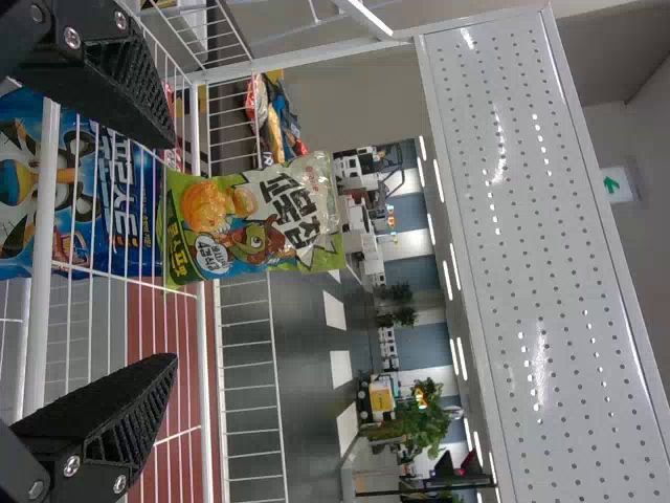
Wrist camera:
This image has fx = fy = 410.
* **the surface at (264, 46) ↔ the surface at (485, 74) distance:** 156.5 cm
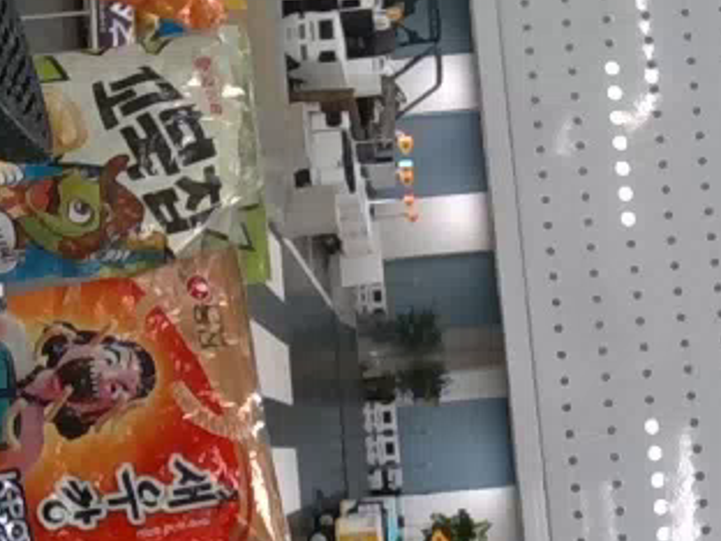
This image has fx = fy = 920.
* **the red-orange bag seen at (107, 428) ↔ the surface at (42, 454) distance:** 3.3 cm
